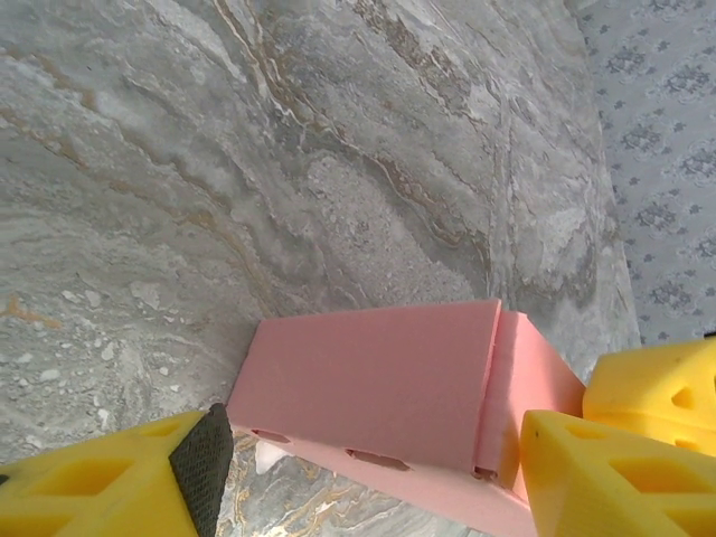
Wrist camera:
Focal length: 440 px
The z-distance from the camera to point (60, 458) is 6.9 cm.
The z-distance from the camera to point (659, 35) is 59.3 cm.
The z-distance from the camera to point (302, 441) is 12.6 cm.
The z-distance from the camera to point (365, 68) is 24.3 cm.
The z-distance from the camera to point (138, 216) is 14.5 cm.
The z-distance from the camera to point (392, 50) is 26.4 cm.
